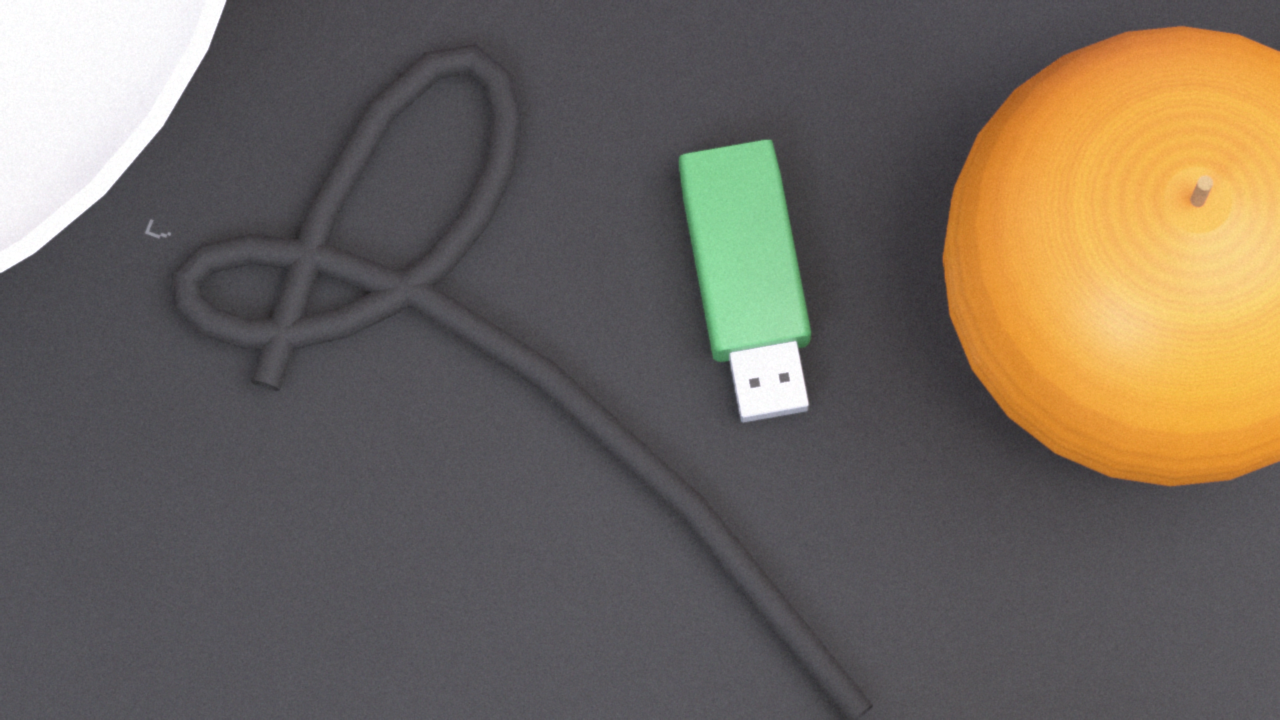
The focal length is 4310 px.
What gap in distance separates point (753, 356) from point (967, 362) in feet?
0.127

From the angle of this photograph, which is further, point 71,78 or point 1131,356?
point 71,78

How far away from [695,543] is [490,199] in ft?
0.234

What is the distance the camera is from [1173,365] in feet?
2.287

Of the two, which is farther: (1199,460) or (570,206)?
(570,206)

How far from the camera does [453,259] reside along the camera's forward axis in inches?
30.05

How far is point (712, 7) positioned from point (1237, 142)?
0.391 ft

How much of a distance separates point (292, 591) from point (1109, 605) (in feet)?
0.469

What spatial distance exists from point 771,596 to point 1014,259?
0.267ft

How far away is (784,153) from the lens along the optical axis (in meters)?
0.772

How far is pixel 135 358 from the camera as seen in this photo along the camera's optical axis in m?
0.764

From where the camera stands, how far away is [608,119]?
774 millimetres

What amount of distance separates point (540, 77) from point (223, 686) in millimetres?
123

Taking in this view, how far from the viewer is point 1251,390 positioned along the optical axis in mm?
700

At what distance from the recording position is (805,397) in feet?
2.475

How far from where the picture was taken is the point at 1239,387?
0.699 metres

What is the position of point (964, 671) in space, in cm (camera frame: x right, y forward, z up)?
(5.6, 75.0, -5.4)

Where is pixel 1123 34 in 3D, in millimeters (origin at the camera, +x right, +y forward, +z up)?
(81, 724, 55)

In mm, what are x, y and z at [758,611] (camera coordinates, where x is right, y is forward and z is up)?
(21, 749, -44)

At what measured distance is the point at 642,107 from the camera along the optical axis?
77.4cm
